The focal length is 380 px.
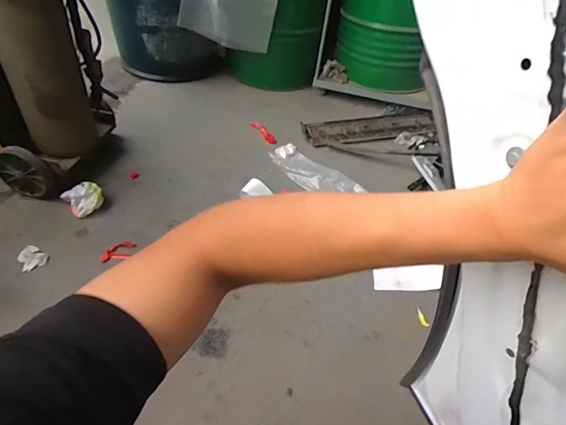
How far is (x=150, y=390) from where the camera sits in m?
0.258

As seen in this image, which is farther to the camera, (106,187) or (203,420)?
(106,187)

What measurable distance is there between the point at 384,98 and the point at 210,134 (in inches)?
36.51

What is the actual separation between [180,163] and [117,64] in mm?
1004

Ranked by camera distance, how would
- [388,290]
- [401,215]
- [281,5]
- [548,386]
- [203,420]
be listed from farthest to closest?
[281,5] → [388,290] → [203,420] → [548,386] → [401,215]

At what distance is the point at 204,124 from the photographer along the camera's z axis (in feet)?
6.112

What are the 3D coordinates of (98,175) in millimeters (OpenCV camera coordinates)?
(-704, -141, 1439)

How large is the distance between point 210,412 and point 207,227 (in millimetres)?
787

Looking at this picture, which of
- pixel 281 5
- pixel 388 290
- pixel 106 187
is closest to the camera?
pixel 388 290

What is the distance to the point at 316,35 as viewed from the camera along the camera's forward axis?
1849 mm

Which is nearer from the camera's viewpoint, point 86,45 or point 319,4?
point 86,45

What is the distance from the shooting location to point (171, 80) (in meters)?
2.015

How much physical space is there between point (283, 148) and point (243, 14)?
657mm

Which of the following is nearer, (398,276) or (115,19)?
(398,276)

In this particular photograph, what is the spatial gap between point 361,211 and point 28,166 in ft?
4.377

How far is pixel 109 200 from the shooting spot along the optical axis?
1349mm

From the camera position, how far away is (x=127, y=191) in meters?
1.388

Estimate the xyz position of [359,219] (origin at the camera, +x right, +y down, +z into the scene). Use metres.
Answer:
(0.057, 0.005, 0.279)

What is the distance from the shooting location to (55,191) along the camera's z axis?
132.3 centimetres

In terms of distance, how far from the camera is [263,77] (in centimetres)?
192.9

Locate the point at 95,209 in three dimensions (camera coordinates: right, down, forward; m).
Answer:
(-0.654, -0.012, 1.318)

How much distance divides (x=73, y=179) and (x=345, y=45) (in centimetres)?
163.1

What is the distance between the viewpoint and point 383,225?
0.269 metres
